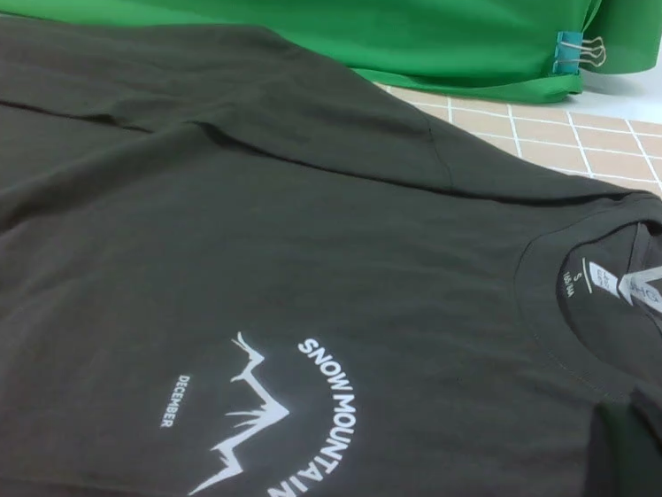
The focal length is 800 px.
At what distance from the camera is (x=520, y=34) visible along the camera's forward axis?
0.616 m

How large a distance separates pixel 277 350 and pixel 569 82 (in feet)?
1.259

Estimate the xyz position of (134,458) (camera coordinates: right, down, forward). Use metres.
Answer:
(-0.069, 0.074, 0.294)

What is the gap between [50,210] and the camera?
421 mm

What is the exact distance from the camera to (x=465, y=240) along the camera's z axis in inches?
16.93

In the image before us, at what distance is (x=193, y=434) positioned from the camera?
0.305 meters

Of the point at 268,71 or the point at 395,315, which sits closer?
the point at 395,315

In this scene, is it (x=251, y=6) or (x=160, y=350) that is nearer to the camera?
(x=160, y=350)

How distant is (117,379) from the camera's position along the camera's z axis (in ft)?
1.072

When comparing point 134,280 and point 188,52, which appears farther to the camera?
point 188,52

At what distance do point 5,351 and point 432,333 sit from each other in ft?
0.579

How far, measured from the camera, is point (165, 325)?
1.167 ft

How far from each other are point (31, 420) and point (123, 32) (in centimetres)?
39.8

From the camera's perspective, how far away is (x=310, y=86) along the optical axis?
0.572 m

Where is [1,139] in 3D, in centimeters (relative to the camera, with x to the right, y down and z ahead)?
(-18.4, -6.1, 47.6)

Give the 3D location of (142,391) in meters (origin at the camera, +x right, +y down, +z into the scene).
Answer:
(-0.073, 0.056, 0.323)

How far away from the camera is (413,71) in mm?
635

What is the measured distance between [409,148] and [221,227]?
14.7 centimetres

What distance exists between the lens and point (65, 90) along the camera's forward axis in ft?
1.757

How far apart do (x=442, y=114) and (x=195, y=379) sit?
1.004 ft

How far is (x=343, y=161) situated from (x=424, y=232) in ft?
0.267
